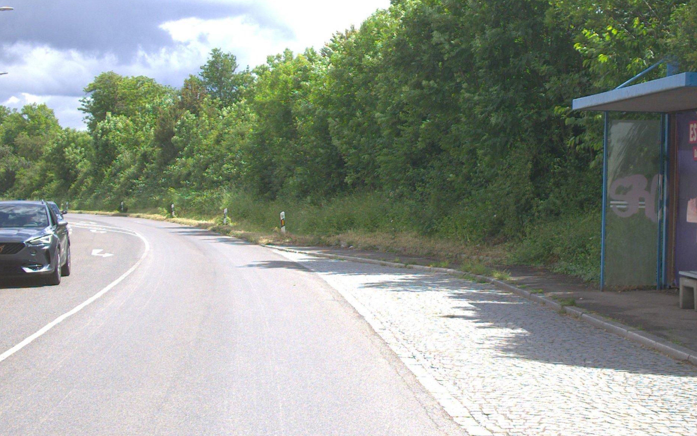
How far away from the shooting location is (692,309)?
16.7 m

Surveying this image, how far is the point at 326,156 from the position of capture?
163 ft

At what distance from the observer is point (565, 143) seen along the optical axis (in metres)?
29.9

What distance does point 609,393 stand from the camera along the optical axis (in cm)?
1040

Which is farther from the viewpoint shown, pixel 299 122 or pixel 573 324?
pixel 299 122

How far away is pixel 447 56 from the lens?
99.5 feet

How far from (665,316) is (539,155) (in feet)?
41.1

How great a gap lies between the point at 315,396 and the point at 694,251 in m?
10.2

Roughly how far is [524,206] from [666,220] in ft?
29.5

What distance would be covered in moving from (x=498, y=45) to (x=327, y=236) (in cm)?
1325

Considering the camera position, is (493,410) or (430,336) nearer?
(493,410)

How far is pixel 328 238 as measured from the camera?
132 ft

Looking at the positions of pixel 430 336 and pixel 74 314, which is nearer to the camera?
pixel 430 336

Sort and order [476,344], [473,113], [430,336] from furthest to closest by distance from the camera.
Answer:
[473,113] > [430,336] > [476,344]

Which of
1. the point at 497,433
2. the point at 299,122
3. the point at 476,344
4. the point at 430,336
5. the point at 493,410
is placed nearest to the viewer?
the point at 497,433

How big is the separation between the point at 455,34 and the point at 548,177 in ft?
13.1

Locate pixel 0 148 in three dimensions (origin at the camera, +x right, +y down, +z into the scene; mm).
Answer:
(-3320, -659, 12331)

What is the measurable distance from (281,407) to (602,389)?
2.71 metres

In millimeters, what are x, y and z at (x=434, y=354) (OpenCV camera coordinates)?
(846, 1334, 12738)

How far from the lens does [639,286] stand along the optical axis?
64.1 ft

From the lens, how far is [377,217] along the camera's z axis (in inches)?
1586

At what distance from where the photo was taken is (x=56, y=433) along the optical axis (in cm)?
860

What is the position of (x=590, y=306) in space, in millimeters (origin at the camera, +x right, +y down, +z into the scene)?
(3226, 1171, 17198)
